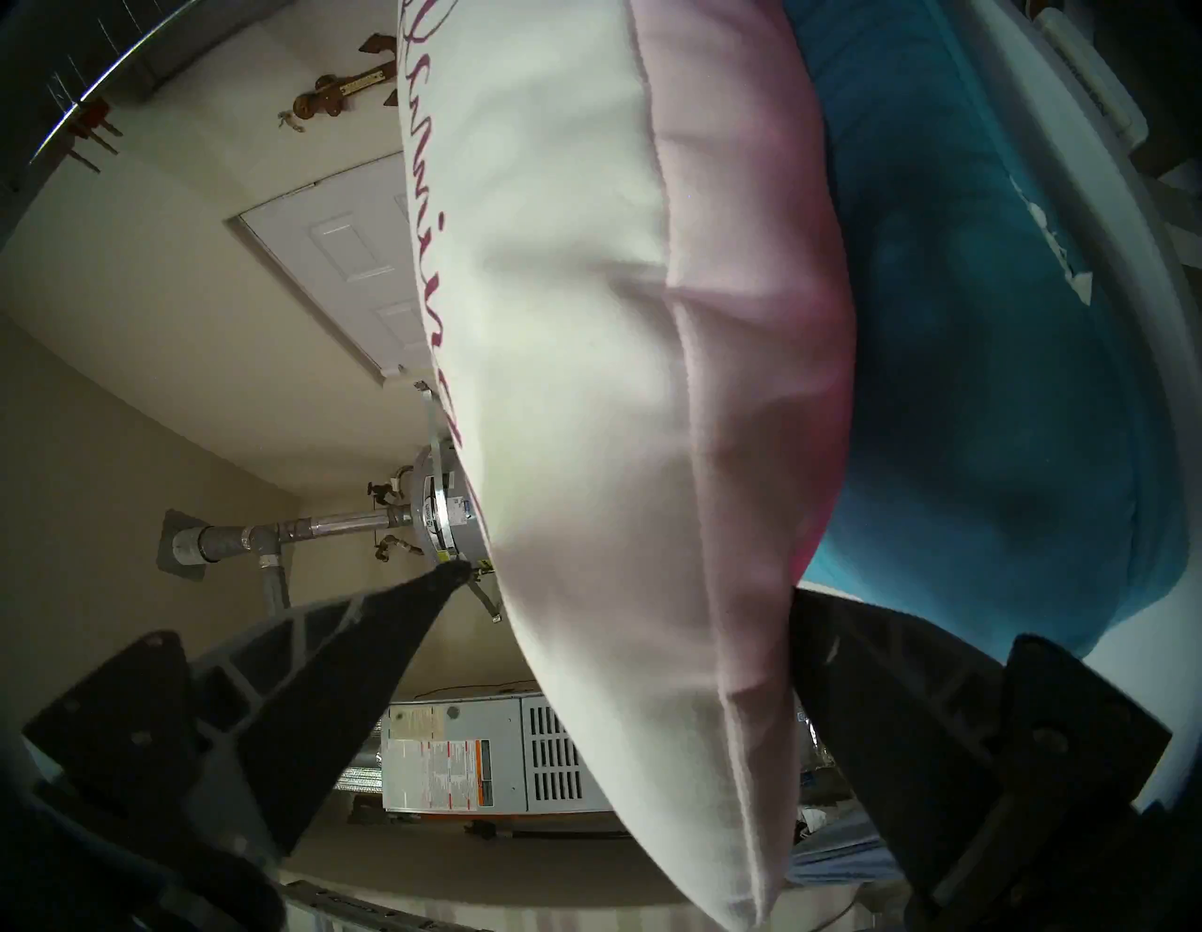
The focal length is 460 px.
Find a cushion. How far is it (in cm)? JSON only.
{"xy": [627, 250], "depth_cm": 8.3}
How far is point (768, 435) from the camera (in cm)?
8.4
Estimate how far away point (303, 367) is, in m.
1.647
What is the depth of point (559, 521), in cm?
9.1
